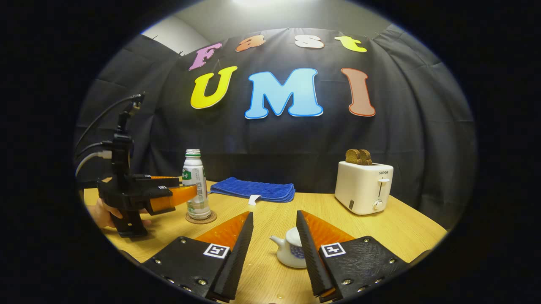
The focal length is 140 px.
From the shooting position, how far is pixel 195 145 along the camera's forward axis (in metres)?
0.706

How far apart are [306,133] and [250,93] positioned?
37.5cm

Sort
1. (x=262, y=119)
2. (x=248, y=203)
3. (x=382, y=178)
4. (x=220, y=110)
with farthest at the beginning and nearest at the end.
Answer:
(x=220, y=110) > (x=262, y=119) > (x=248, y=203) > (x=382, y=178)

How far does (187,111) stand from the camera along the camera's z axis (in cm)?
71.5

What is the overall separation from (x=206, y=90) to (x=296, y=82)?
54.0 centimetres

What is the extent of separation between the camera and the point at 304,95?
553mm

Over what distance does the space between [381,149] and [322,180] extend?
33.3 cm

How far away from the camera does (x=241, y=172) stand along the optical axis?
66.1cm

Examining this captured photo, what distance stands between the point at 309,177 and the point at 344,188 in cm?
19.7

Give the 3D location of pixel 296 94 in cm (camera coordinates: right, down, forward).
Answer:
(11.5, -32.3, 56.2)

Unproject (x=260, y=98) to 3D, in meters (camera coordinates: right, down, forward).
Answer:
(-0.060, -0.320, 0.608)

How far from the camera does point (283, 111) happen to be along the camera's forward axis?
22.83 inches

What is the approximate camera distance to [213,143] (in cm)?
68.2

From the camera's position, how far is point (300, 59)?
56.4cm

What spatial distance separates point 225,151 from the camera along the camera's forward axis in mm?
669

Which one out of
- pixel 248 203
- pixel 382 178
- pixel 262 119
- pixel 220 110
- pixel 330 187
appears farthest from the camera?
pixel 220 110

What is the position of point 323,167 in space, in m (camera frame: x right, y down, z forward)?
(0.226, 0.062, 0.555)

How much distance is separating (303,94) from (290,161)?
360 millimetres

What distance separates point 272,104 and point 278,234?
1.906 ft

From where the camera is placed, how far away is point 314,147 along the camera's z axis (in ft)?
1.834

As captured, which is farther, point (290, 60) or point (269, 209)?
point (290, 60)

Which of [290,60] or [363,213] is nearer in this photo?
[363,213]

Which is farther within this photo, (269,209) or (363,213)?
(269,209)
